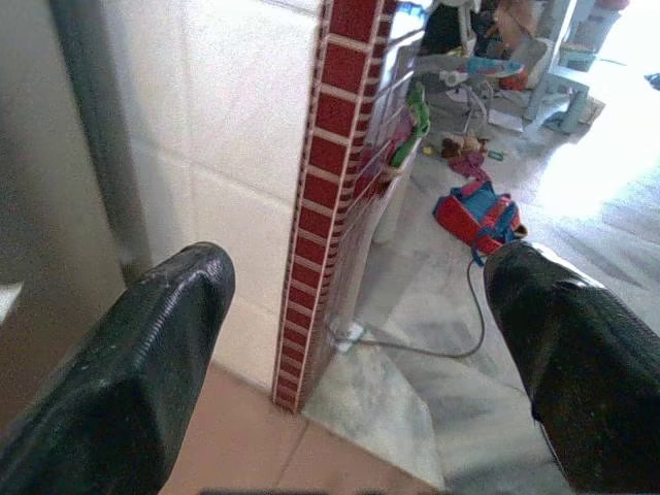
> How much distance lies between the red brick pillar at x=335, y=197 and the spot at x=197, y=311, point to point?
About 44.0 cm.
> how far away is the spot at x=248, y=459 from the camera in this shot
About 78.9 cm.
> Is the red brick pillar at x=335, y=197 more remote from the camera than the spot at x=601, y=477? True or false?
True.
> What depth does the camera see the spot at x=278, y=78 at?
About 47.1 cm.
